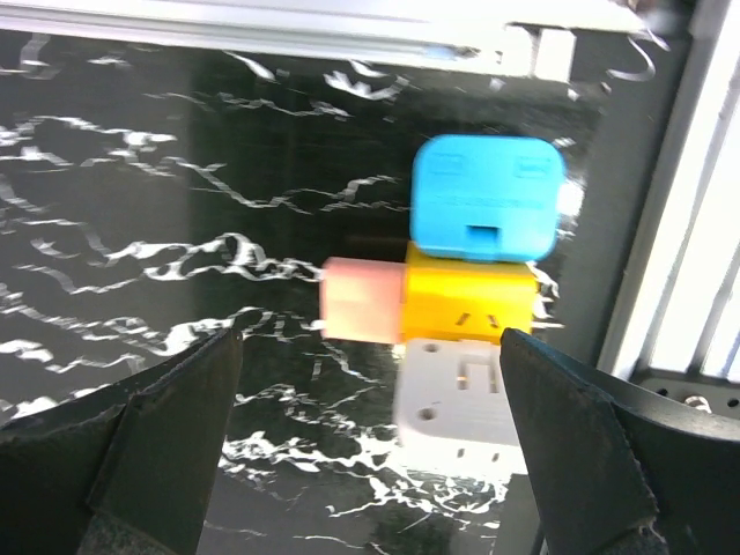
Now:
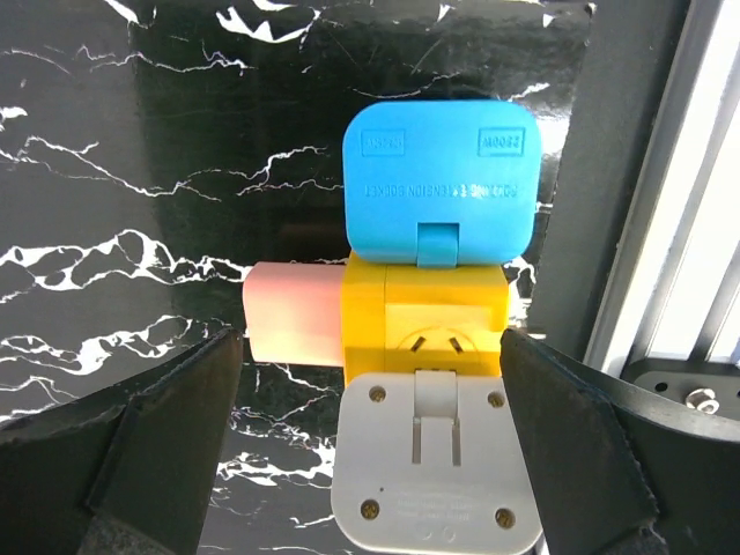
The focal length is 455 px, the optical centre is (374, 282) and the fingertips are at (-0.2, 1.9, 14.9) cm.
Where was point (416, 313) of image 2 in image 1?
[462, 294]
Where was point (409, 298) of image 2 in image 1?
[458, 283]
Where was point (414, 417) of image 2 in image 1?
[460, 364]
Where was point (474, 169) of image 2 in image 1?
[512, 186]
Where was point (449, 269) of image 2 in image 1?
[488, 264]
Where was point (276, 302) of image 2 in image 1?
[352, 288]
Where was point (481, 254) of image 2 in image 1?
[513, 253]
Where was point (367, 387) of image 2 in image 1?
[423, 344]
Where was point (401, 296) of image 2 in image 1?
[452, 280]
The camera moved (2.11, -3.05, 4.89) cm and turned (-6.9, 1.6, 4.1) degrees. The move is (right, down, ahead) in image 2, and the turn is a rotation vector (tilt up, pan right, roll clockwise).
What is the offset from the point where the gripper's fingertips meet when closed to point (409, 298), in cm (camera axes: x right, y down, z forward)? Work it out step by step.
Same point in image 1: (458, 283)
Lens distortion: small
Without the rotation = (458, 283) rotated by (6.9, -1.6, -4.1) degrees = (443, 223)
Parallax in y = 223 - 298 = -75 px
Pixels from centre = 223 - 282 = -59 px
Depth = (focal length * move down - pixels from centre * move ahead) / parallax = (455 * (-3.05) - (-59) * 4.89) / (-75) = (-1387.75 - (-288.51)) / (-75) = -1099.24 / (-75) = 14.7 cm
Right of the camera = (x - centre x) * depth / focal length = (409 - 374) * 14.7 / 455 = 1.1 cm
Down from the camera = (y - centre y) * depth / focal length = (298 - 282) * 14.7 / 455 = 0.5 cm
From the fingertips = (right, down, depth) - fingertips = (1.1, 0.5, 14.7) - (-0.2, 1.9, 14.9) = (1.3, -1.4, -0.2) cm
Would closing now pinch that exact spot? maybe
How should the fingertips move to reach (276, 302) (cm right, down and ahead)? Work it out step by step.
Same point in image 1: (352, 288)
Lens distortion: small
Without the rotation = (352, 288) rotated by (6.9, -1.6, -4.1) degrees = (338, 235)
Parallax in y = 235 - 302 = -67 px
Pixels from centre = 235 - 282 = -47 px
Depth = (focal length * move down - pixels from centre * move ahead) / parallax = (455 * (-3.05) - (-47) * 4.89) / (-67) = (-1387.75 - (-229.83)) / (-67) = -1157.92 / (-67) = 17.3 cm
Right of the camera = (x - centre x) * depth / focal length = (276 - 374) * 17.3 / 455 = -3.7 cm
Down from the camera = (y - centre y) * depth / focal length = (302 - 282) * 17.3 / 455 = 0.8 cm
From the fingertips = (right, down, depth) - fingertips = (-3.7, 0.8, 17.3) - (-0.2, 1.9, 14.9) = (-3.5, -1.1, 2.4) cm
Would closing now pinch that exact spot? no
